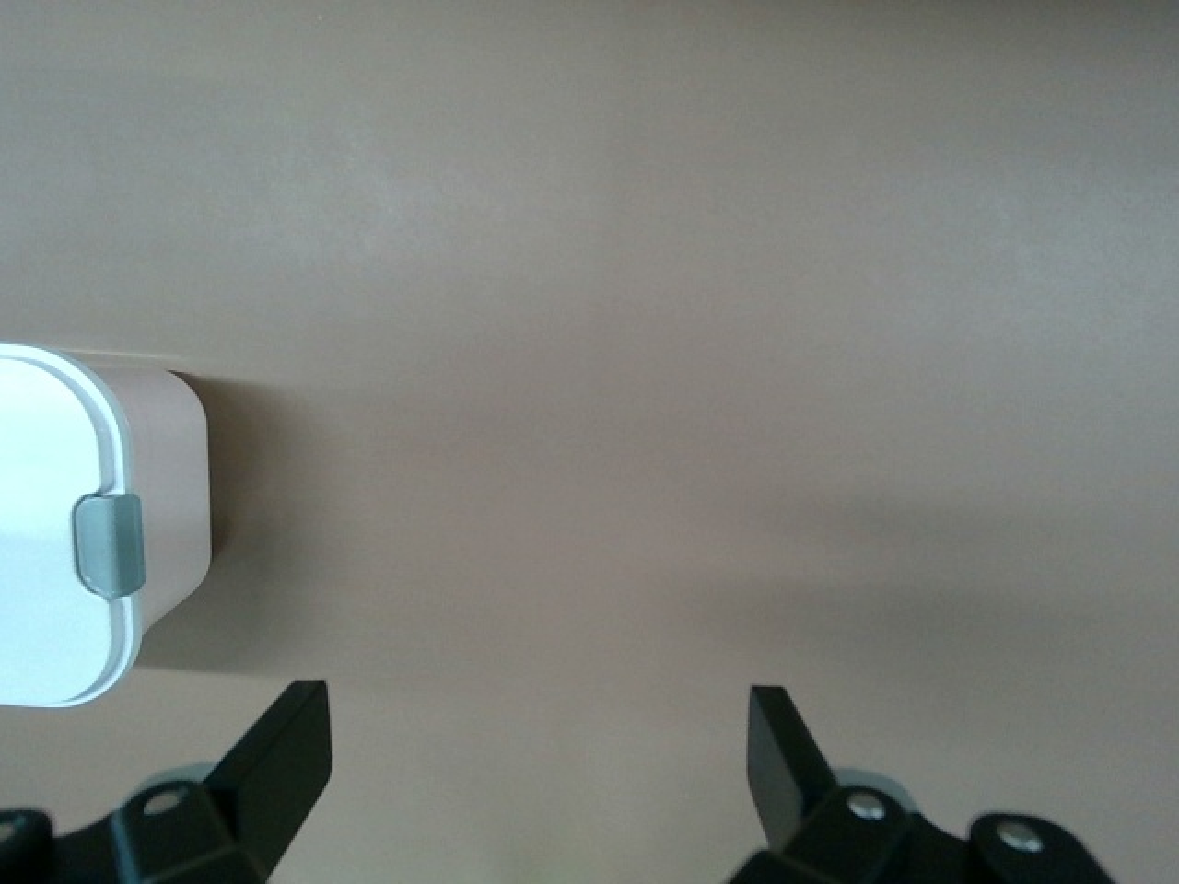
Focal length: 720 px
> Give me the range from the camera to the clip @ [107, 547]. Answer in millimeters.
approx. 433 millimeters
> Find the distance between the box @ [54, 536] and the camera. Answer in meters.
approx. 0.437 meters
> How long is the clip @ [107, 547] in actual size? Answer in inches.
approx. 2.7 inches
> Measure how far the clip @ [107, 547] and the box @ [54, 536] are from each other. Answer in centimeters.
approx. 3.6 centimeters
